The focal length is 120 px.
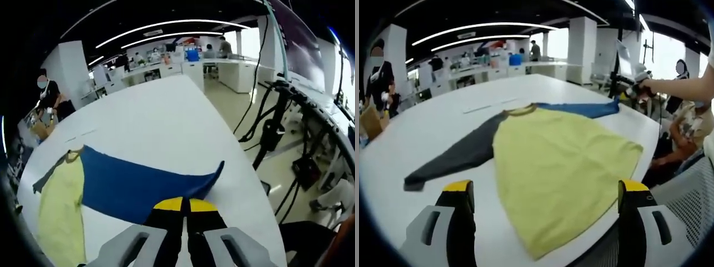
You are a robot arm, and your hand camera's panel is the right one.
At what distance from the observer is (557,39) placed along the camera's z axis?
4121 mm

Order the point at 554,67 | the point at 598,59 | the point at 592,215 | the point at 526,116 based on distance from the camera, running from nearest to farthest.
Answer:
the point at 592,215 < the point at 526,116 < the point at 554,67 < the point at 598,59

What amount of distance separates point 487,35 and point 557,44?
338.2 cm

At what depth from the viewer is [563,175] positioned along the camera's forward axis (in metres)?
0.235

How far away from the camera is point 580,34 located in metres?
2.835

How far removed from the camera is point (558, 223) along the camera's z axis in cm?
15.5

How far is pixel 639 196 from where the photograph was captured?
0.206 ft

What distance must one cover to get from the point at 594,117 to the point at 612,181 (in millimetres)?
279

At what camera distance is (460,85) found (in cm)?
374.8

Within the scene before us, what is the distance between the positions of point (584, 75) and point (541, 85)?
3.478 metres

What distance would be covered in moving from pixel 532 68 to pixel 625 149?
3542 mm

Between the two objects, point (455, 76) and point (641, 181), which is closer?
point (641, 181)

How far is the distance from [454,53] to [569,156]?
6.589 m

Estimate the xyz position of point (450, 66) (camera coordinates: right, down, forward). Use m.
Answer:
(-3.698, -2.723, 3.760)

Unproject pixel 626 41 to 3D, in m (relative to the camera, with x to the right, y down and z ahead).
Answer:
(2.957, -3.076, 2.462)

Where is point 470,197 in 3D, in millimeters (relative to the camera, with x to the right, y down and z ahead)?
(-56, 53, 83)

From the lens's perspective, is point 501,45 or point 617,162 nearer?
point 617,162

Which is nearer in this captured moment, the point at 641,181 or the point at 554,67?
the point at 641,181

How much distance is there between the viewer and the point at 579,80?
354.9 centimetres

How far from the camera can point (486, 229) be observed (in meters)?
0.145

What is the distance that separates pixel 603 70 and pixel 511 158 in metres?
4.808

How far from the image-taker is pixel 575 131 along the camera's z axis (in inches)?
13.75

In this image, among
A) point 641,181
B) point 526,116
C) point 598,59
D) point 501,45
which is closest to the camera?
point 641,181
